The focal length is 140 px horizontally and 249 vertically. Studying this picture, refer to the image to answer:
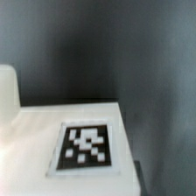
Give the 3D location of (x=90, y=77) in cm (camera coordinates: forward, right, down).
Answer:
(9.2, -0.6, -0.7)

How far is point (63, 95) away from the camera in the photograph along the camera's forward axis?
0.307 ft

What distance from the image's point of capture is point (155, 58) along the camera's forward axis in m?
0.092

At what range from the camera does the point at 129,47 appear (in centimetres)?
9.1

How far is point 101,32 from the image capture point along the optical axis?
0.088m

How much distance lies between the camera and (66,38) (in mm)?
88

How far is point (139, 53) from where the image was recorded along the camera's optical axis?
9.1 cm

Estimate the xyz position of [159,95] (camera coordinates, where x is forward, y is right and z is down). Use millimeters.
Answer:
(97, 42, 0)

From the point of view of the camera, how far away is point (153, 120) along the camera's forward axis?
9.9 cm

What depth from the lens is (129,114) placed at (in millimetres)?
98

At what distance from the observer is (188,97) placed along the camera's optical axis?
98 millimetres

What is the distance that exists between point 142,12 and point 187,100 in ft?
0.158

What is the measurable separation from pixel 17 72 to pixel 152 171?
103 millimetres

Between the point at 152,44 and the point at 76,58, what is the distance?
5.0 centimetres

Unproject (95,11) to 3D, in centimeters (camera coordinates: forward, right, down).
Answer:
(8.6, -0.2, -3.0)

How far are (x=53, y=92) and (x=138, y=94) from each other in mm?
58

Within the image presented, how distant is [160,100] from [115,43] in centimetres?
3.9
